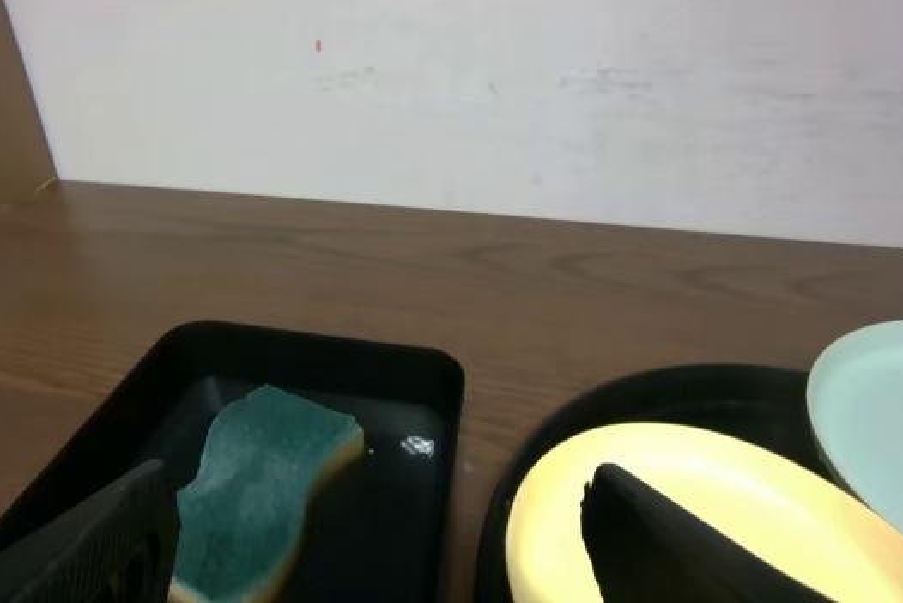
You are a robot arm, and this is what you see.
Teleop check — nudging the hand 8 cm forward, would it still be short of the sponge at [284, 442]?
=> yes
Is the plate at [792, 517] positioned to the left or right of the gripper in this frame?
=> right
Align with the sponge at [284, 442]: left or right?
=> left
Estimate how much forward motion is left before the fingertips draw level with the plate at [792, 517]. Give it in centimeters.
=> 12.2
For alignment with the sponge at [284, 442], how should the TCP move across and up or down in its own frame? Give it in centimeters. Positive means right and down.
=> (-4.9, 12.1)
